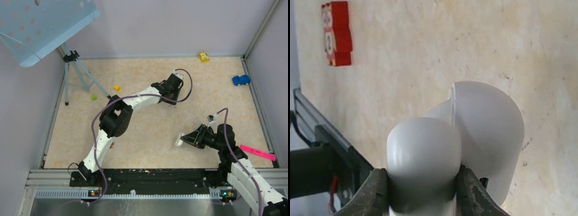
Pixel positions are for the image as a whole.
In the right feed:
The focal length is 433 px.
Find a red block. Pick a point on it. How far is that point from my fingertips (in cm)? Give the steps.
Where the fingertips would meet: pixel (426, 176), depth ≈ 14.9 cm
Red block: pixel (335, 32), depth ≈ 46.2 cm
Forward = object depth - fingertip depth = 46.2 - 14.9 = 31.3 cm
Right of the fingertips ≈ -10.6 cm
Down from the fingertips ≈ -11.1 cm
Distance = √(forward² + right² + down²) = √(31.3² + (-10.6)² + (-11.1)²) = 34.9 cm
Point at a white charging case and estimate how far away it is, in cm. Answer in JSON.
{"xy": [425, 163], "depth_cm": 12.8}
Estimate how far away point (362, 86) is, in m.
0.458
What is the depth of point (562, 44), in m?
0.190
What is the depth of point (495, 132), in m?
0.141
